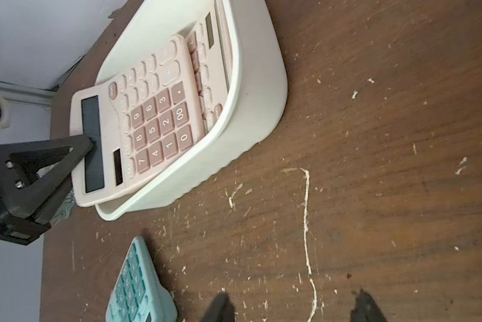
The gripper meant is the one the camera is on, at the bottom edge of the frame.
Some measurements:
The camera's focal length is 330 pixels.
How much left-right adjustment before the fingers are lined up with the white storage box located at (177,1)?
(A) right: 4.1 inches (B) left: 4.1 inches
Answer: B
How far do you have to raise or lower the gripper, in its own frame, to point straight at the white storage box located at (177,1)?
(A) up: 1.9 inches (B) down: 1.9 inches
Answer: A
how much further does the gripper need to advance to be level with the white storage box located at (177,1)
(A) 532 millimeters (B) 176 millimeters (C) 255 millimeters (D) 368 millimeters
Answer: C
